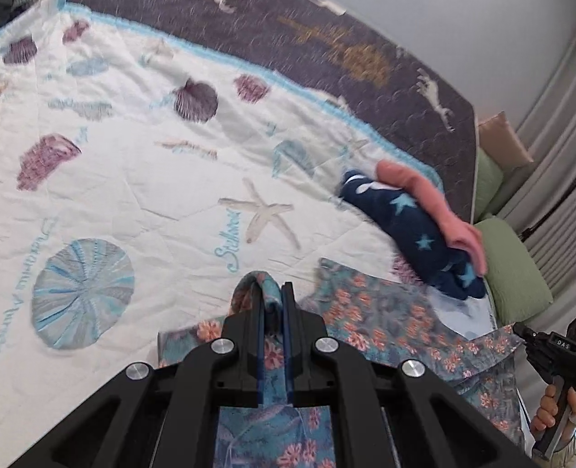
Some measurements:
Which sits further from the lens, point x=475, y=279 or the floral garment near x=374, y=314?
That would be point x=475, y=279.
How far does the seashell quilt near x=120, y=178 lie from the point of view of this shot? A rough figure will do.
Estimated at 0.29m.
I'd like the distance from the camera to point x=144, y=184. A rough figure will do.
Estimated at 0.29m.
